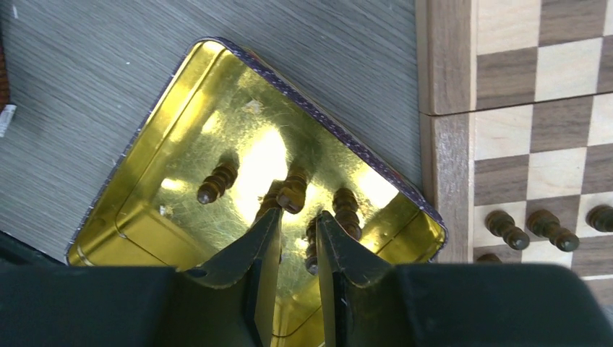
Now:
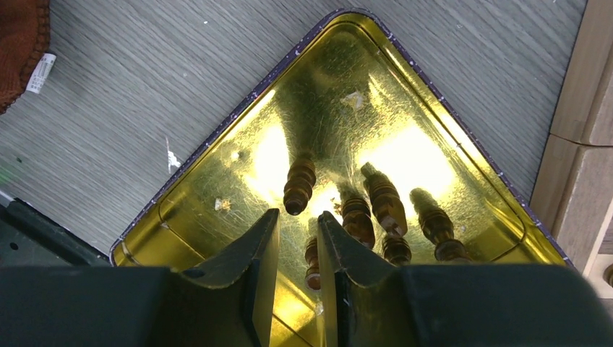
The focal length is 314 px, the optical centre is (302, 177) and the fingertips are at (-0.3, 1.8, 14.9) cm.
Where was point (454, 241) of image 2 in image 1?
[357, 218]
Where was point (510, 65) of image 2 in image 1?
[372, 61]
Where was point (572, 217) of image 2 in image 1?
[444, 179]
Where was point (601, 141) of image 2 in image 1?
[443, 110]
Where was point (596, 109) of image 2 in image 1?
[431, 85]
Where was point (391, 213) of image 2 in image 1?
[286, 193]
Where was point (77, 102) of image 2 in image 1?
[38, 140]
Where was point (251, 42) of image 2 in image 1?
[165, 73]
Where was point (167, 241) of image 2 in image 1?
[122, 246]
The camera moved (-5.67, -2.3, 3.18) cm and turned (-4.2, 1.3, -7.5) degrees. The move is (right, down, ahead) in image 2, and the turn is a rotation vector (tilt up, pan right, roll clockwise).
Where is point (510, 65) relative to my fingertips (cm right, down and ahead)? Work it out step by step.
Same point in image 1: (372, 61)
Lens distortion: small
Without the rotation = (372, 61) rotated by (4.2, -1.3, 7.5) degrees = (383, 45)
Disparity in x = 383 - 510 = -127 px
Pixels from centre = 383 - 302 = 81 px
Depth = (focal length · move right - pixels from centre · move ahead) / disparity = (314 · (-5.67) - 81 · 3.18) / (-127) = (-1780.38 - 257.58) / (-127) = -2037.96 / (-127) = 16.0 cm
Right of the camera = (x - centre x) · depth / focal length = (510 - 302) · 16.0 / 314 = 10.6 cm
Down from the camera = (y - centre y) · depth / focal length = (65 - 177) · 16.0 / 314 = -5.7 cm
From the fingertips = (right, down, depth) - fingertips = (10.6, -5.7, 16.0) - (-0.3, 1.8, 14.9) = (10.9, -7.5, 1.1) cm
If I closed now, would that point be between the fingertips? no
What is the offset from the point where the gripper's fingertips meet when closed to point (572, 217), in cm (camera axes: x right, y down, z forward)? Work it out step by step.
Same point in image 1: (444, 179)
Lens distortion: small
Without the rotation = (444, 179) rotated by (4.2, -1.3, 7.5) degrees = (436, 174)
Disparity in x = 436 - 572 = -136 px
Pixels from centre = 436 - 302 = 134 px
Depth = (focal length · move right - pixels from centre · move ahead) / disparity = (314 · (-5.67) - 134 · 3.18) / (-136) = (-1780.38 - 426.12) / (-136) = -2206.5 / (-136) = 16.2 cm
Right of the camera ≈ 14.2 cm
Down from the camera ≈ 2.1 cm
From the fingertips = (right, down, depth) - fingertips = (14.2, 2.1, 16.2) - (-0.3, 1.8, 14.9) = (14.5, 0.3, 1.3) cm
If I closed now, would that point be between the fingertips? no
